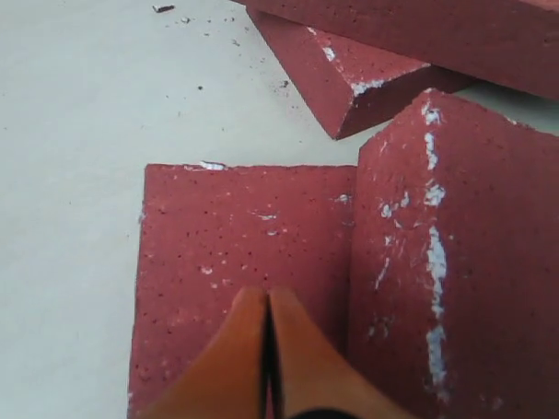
Input: In the wrist view, how should the gripper be shifted to sit in line with the brick at 453,331 in millimeters?
Output: Slide 48 mm right and 2 mm down.
